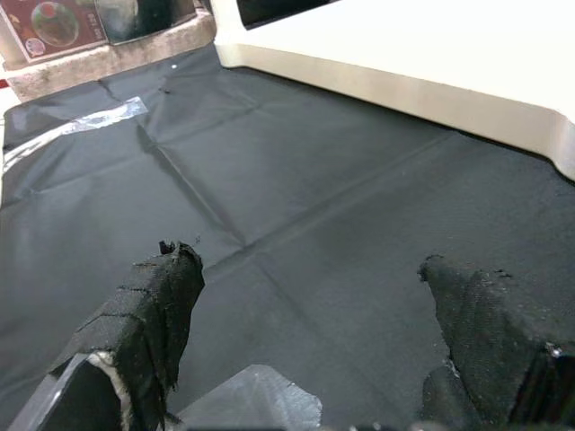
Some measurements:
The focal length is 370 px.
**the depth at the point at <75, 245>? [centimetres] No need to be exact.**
25

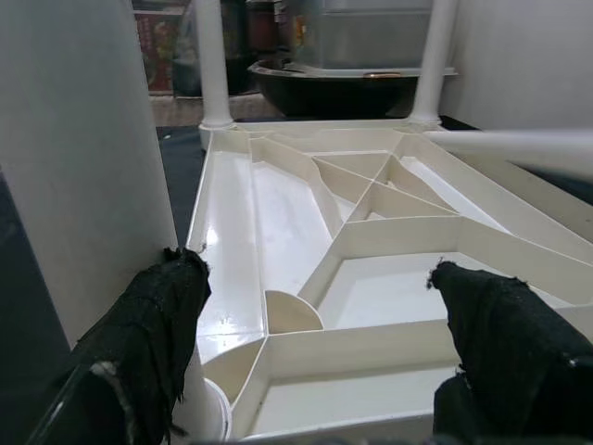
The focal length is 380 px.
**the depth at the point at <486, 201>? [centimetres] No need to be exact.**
36

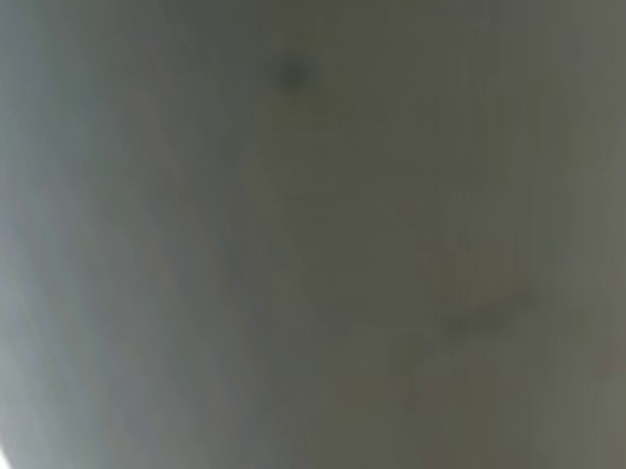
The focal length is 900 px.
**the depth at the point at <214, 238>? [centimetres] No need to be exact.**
5

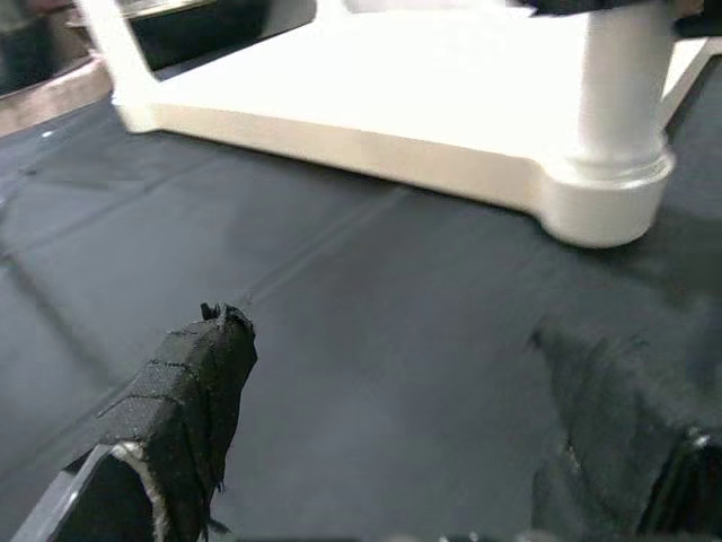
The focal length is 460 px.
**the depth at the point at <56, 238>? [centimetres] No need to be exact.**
32

